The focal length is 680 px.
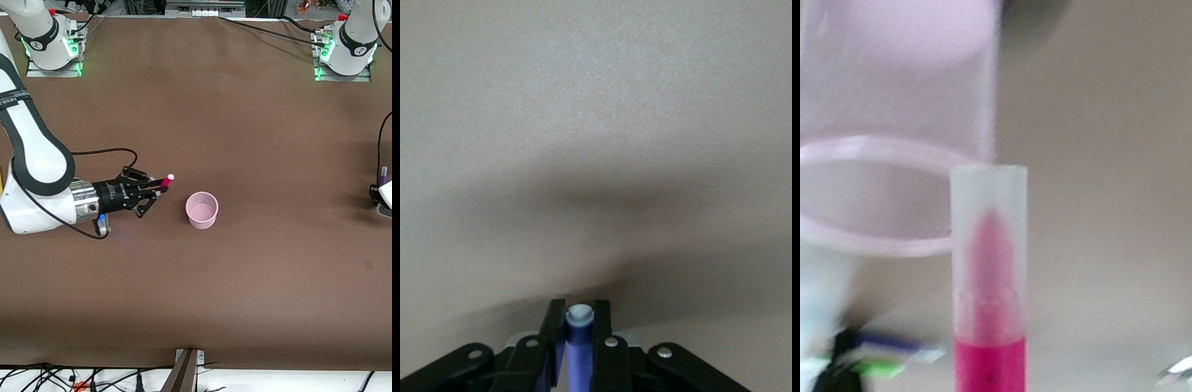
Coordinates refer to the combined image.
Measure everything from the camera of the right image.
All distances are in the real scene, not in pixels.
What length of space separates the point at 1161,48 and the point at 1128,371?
0.721 meters

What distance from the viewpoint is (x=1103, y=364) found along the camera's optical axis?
2.994 ft

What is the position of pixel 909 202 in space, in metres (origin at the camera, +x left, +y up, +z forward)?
(0.038, -0.004, 0.306)

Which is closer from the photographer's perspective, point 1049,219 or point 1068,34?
point 1068,34

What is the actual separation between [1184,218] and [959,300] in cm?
37.5

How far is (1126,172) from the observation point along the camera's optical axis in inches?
16.92

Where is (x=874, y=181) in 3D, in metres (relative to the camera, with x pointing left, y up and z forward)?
(0.052, 0.005, 0.298)

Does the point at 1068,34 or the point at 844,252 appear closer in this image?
the point at 1068,34

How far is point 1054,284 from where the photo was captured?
62.1 cm

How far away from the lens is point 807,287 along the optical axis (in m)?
0.638

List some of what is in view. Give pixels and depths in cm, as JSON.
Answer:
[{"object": "holder", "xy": [893, 61], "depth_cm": 25.2}]

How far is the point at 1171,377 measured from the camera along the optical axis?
977 mm

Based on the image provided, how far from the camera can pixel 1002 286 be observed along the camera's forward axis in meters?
0.136

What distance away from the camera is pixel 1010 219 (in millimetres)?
137

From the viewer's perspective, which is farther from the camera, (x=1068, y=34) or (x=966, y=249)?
(x=1068, y=34)

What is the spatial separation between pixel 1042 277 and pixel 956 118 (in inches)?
14.59

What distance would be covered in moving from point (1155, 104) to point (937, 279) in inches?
12.16

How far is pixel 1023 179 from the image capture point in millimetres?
140
